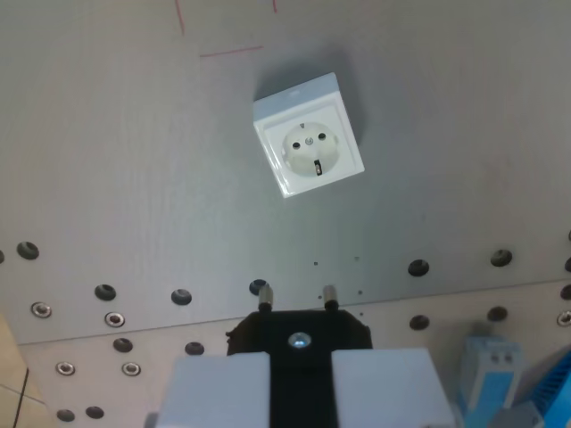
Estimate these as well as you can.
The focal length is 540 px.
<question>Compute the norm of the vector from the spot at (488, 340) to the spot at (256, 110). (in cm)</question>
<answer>Roughly 29.2 centimetres</answer>
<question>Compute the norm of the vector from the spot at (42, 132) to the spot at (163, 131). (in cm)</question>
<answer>Roughly 9.2 centimetres</answer>
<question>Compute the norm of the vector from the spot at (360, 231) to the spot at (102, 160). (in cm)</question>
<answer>Roughly 21.3 centimetres</answer>
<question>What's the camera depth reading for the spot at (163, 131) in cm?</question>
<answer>Roughly 41.0 centimetres</answer>
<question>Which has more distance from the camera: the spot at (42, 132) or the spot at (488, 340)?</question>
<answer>The spot at (488, 340)</answer>
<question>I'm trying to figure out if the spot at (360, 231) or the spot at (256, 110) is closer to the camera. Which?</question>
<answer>The spot at (256, 110)</answer>
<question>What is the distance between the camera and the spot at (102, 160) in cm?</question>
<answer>Roughly 42.2 centimetres</answer>
